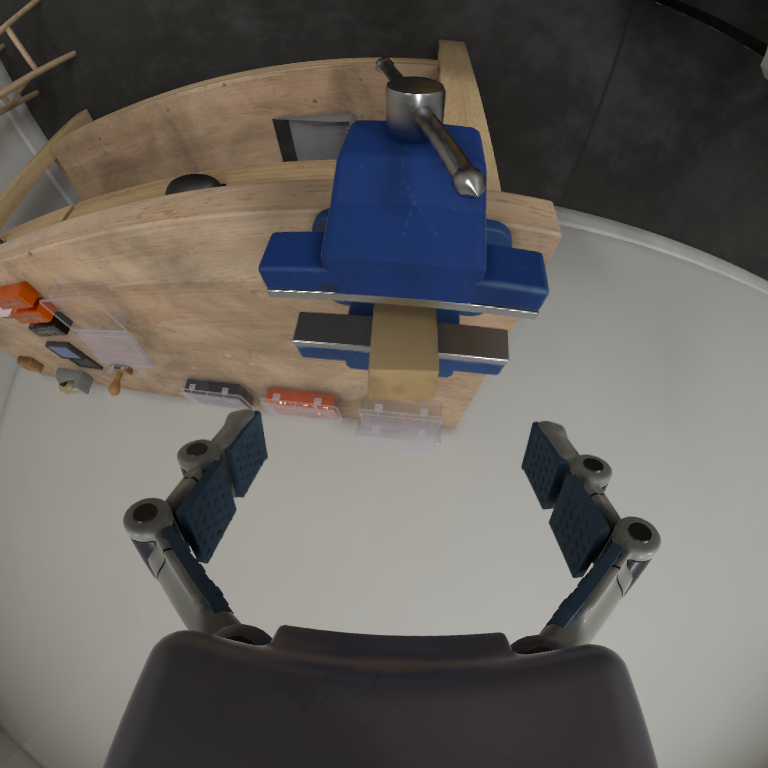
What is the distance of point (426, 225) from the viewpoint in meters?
0.150

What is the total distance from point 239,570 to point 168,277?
26.35 inches

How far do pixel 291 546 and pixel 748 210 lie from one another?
6.613ft

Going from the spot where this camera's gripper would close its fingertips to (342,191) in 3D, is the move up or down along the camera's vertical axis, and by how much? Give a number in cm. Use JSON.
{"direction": "up", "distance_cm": 11.4}

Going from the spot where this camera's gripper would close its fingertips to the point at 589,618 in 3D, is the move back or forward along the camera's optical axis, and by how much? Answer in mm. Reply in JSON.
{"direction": "back", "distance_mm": 81}

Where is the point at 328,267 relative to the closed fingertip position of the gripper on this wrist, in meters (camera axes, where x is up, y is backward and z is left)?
(0.076, -0.018, 0.030)

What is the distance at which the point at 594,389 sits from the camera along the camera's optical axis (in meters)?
0.861

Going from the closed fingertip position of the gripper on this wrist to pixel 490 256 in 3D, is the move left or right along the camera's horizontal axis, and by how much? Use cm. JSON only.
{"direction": "right", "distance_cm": 4.7}

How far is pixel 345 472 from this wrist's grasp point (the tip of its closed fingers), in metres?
0.695

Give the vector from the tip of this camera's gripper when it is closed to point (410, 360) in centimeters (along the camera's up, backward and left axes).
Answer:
(3.4, -3.4, -0.8)

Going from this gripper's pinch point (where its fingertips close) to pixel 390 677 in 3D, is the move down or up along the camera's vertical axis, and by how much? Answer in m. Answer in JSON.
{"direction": "down", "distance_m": 0.017}

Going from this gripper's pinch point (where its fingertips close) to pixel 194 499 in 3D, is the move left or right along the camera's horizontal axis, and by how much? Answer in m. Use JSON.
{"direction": "left", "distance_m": 0.057}

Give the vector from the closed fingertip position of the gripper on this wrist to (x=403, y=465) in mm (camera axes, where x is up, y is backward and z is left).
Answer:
(-165, -668, -40)

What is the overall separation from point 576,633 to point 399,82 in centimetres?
21.5

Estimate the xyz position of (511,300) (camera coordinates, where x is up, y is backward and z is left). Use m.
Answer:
(0.040, -0.162, -0.062)

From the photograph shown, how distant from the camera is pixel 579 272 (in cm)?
101.5

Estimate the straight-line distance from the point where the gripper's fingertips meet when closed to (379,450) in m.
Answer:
0.695

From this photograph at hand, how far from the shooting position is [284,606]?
0.683 m

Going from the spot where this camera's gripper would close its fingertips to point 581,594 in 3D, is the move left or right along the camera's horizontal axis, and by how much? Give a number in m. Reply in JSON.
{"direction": "right", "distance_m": 0.038}

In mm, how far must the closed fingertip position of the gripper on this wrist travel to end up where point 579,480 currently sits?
70
